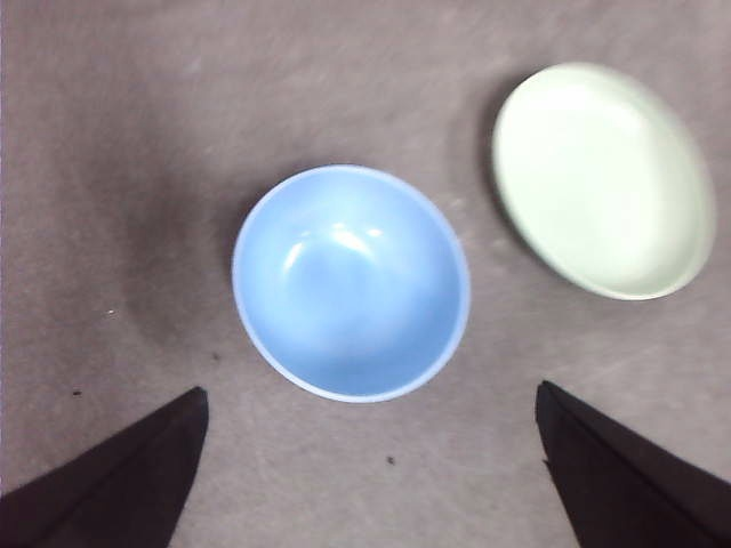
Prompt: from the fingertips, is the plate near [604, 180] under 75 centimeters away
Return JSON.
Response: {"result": true}

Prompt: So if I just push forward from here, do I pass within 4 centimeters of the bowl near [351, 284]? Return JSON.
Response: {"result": false}

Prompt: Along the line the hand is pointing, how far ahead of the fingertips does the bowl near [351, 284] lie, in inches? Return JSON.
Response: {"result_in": 8.3}

